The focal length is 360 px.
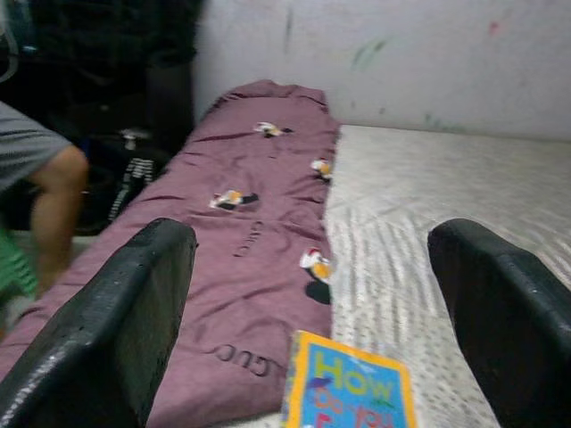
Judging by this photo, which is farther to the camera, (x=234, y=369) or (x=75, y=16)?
(x=75, y=16)

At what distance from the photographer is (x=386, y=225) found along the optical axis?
0.82 metres

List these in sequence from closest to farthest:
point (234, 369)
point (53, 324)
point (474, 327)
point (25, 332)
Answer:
point (53, 324) → point (474, 327) → point (234, 369) → point (25, 332)

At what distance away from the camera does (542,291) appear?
0.06 meters

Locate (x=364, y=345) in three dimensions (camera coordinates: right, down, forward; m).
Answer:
(0.116, 0.200, 0.538)

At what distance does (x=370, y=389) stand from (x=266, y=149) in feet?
2.57

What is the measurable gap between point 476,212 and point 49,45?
51.02 inches

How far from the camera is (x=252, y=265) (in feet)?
2.12

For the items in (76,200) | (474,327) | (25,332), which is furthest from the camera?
(76,200)

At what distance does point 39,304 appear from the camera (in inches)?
22.33

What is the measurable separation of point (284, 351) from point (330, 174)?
61.4cm

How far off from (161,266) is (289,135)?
117.8 cm

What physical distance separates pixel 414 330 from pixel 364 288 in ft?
0.36

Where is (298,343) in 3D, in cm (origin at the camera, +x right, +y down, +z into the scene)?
(1.7, 18.0, 49.0)

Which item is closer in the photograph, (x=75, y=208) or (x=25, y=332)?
(x=25, y=332)

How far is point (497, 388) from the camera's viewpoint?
73 millimetres

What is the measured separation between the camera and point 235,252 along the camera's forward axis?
67.9 centimetres

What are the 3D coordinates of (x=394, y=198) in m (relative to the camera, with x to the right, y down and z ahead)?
(0.280, -0.031, 0.935)

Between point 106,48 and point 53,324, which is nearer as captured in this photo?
point 53,324

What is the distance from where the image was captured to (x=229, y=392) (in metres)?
0.42

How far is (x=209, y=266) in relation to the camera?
2.114 feet

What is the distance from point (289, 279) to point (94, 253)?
0.37 meters

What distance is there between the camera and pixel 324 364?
0.47m
